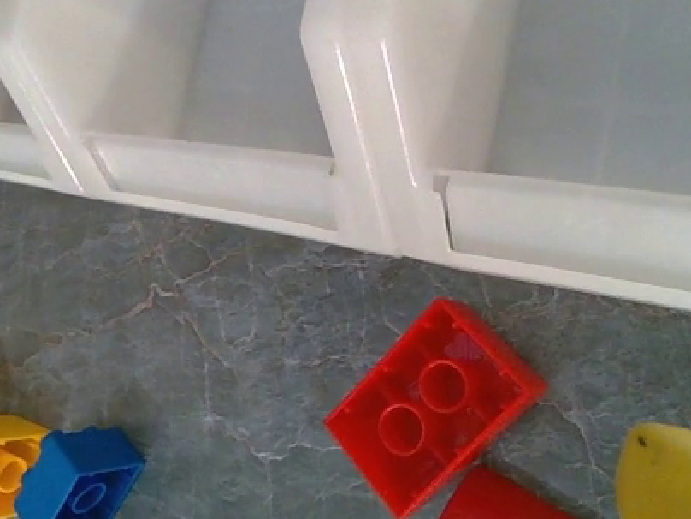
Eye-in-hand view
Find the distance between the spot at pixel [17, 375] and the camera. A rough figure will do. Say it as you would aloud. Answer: Twenty-eight centimetres.
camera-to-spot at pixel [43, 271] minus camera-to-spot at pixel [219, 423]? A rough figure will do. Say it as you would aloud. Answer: Five centimetres.
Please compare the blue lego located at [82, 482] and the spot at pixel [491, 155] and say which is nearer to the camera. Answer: The spot at pixel [491, 155].
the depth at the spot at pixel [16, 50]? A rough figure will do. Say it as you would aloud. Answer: Nineteen centimetres.
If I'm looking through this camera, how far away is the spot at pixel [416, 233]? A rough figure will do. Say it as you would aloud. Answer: Sixteen centimetres.
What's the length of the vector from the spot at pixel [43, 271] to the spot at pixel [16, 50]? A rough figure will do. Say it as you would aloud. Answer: Twelve centimetres.
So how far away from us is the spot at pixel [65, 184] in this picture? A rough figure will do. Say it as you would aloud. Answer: Twenty-three centimetres.
